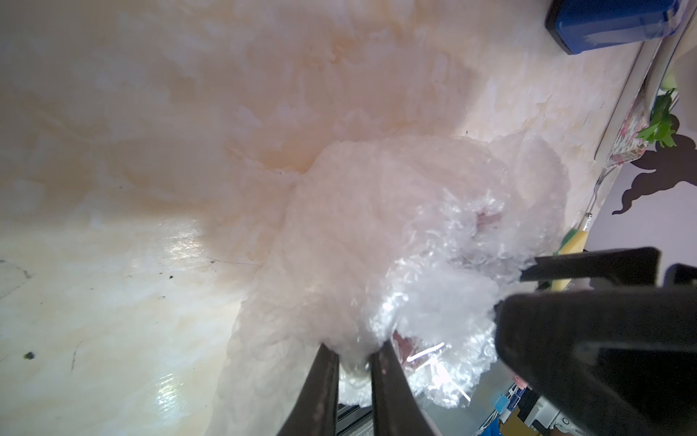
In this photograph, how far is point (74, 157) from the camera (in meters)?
0.088

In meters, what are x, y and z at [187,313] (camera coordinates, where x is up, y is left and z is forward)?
(-0.051, 0.087, 0.130)

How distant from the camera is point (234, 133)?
111 millimetres

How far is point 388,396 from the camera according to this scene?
0.063 m

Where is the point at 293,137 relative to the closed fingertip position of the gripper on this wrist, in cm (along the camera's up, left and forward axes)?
(8.6, 2.9, 3.0)

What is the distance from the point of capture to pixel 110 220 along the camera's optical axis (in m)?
0.099

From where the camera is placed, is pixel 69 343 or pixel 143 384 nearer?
pixel 69 343

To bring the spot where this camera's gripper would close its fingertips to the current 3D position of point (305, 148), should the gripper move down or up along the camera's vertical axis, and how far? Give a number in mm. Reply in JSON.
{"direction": "up", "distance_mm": 82}

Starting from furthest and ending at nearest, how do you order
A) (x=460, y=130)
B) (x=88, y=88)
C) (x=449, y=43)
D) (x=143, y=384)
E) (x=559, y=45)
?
(x=559, y=45), (x=460, y=130), (x=449, y=43), (x=143, y=384), (x=88, y=88)

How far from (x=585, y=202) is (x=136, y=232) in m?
0.609

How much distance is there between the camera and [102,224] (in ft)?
0.323

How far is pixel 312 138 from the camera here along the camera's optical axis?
131 millimetres

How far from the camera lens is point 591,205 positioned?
0.464 m

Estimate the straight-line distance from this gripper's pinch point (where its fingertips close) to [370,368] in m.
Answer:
0.013

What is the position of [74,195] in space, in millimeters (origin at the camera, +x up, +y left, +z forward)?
(6, 103, 91)

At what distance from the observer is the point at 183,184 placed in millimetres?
108

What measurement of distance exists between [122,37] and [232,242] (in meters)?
0.086

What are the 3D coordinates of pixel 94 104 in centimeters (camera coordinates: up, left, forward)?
(3.5, 9.0, 8.5)

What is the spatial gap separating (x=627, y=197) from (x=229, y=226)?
0.777 metres

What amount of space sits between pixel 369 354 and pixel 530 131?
27.0 cm

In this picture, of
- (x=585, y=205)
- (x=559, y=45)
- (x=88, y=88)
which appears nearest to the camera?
(x=88, y=88)

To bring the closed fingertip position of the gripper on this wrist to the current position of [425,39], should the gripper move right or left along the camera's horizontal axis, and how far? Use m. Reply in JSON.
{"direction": "right", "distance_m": 0.045}

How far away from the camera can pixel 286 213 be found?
5.46 inches

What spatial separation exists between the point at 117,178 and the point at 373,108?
0.124m

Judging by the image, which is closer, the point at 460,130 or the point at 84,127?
the point at 84,127

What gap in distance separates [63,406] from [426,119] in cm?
24.4

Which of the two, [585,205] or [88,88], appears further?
[585,205]
